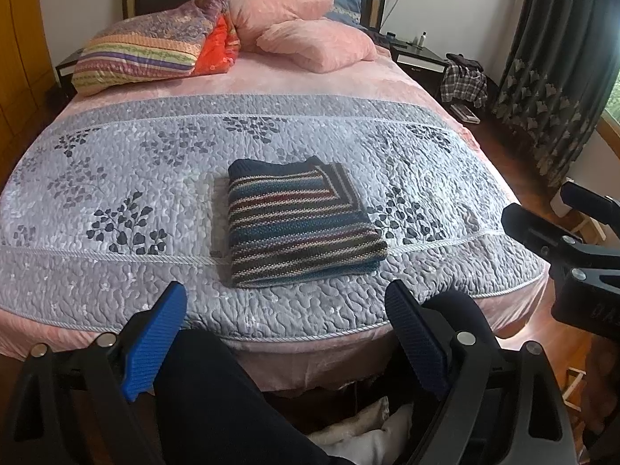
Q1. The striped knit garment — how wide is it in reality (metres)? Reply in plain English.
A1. Approximately 0.256m.

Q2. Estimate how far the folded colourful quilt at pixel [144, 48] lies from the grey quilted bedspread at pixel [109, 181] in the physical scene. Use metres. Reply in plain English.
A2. Straight line: 0.576m.

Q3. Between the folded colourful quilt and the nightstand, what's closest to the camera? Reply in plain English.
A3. The folded colourful quilt, it seems.

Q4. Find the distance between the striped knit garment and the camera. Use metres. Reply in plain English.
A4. 0.475m, roughly.

